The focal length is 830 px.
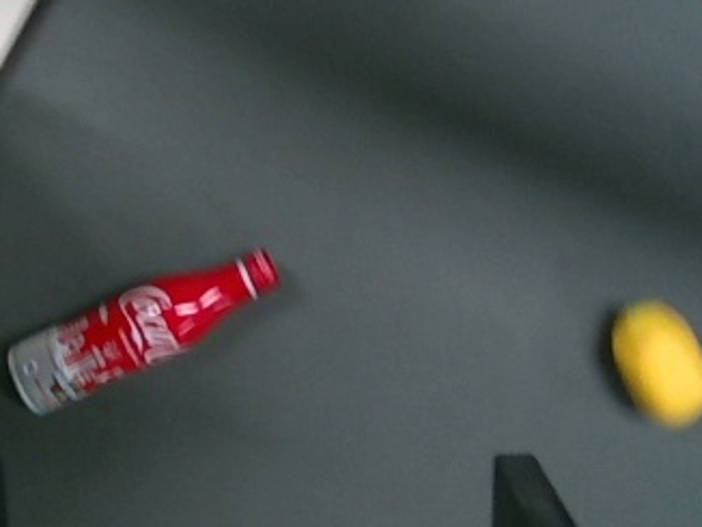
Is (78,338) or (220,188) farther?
(220,188)

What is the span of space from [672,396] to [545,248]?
13.1 cm

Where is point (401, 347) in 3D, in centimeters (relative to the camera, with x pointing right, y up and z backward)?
(3.6, -6.0, -61.8)

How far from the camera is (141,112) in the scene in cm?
59.8

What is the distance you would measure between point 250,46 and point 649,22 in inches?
11.80

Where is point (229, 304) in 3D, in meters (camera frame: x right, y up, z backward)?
(-0.085, -0.028, -0.576)

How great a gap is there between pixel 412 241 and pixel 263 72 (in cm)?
16.7

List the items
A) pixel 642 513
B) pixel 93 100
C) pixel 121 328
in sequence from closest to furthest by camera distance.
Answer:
pixel 121 328 < pixel 93 100 < pixel 642 513

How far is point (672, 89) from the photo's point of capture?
0.627m

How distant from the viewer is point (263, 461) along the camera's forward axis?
0.613 meters

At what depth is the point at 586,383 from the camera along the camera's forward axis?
0.629 metres

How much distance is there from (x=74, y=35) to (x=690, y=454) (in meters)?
0.549

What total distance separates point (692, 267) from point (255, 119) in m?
0.341

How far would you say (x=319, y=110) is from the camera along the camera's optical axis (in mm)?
608

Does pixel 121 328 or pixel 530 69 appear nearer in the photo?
pixel 121 328

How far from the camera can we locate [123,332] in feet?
1.821

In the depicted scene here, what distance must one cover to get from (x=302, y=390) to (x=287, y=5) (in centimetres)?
28.5

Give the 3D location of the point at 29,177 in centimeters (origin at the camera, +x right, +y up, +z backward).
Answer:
(-23.8, 6.3, -59.3)

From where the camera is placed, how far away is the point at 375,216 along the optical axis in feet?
2.013

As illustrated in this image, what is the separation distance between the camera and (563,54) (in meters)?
0.620

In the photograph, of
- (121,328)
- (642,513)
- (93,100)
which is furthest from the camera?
(642,513)

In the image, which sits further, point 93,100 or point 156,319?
point 93,100

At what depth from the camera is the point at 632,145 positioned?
0.626m
